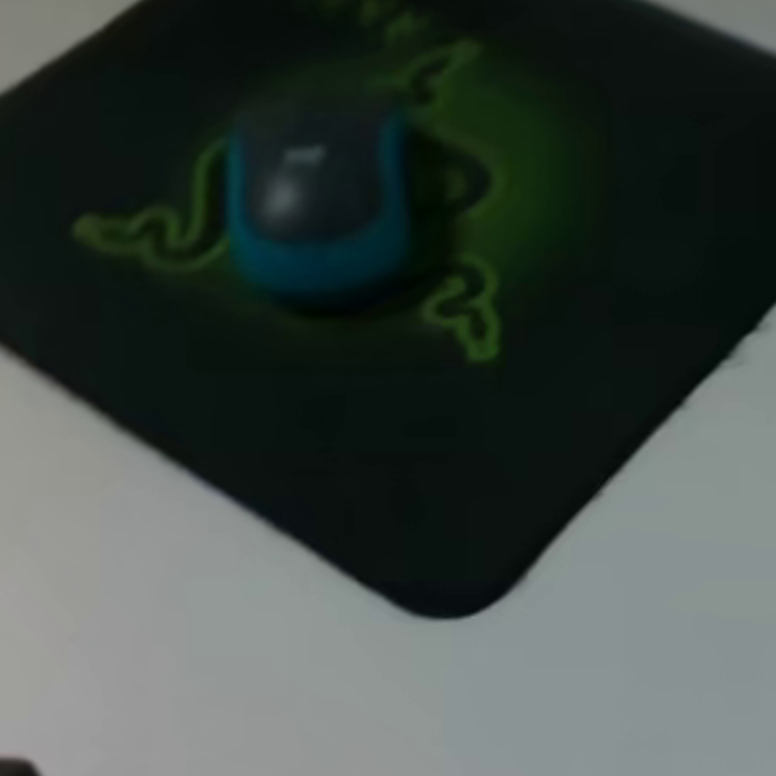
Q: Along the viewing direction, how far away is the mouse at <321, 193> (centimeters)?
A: 49.2
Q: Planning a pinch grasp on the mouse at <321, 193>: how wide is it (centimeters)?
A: 5.5
